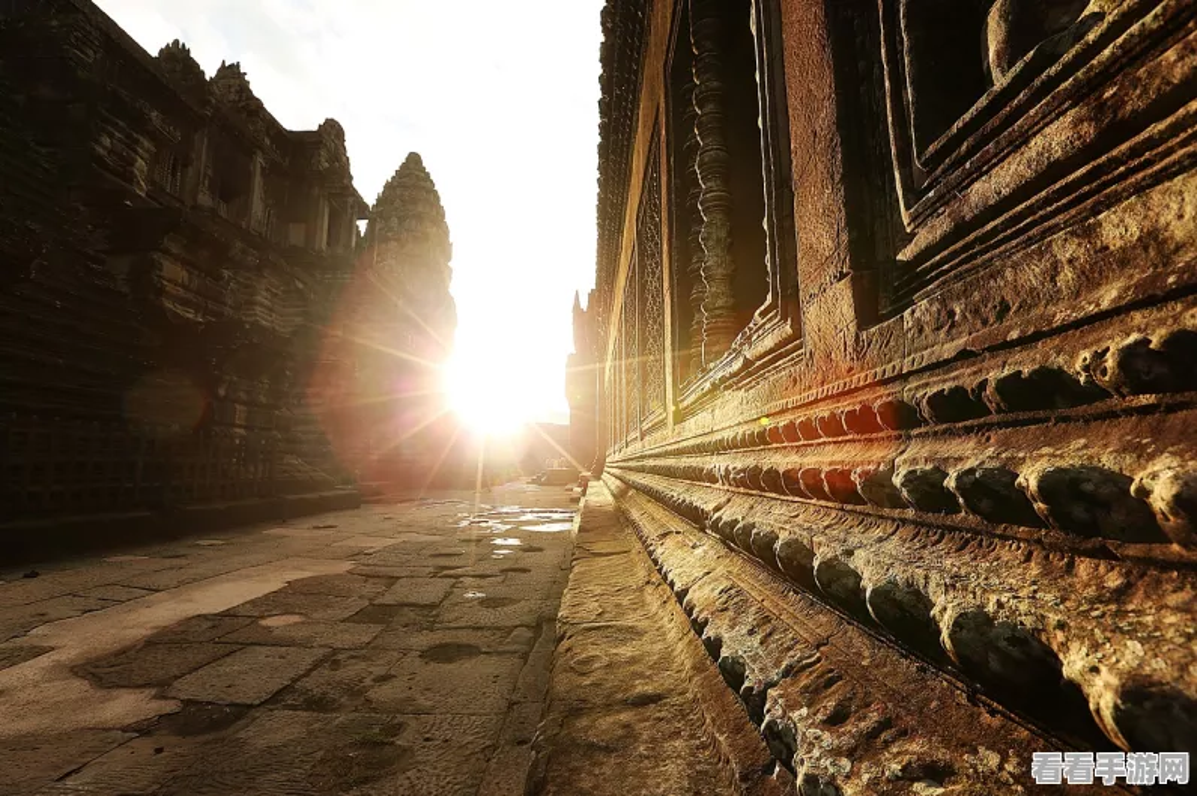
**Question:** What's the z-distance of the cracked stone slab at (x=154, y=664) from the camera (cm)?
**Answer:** 323.6 centimeters

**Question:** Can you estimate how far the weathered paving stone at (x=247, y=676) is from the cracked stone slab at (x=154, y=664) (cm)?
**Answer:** 59.9 centimeters

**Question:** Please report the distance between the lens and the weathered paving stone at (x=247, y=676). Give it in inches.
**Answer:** 120.4 inches

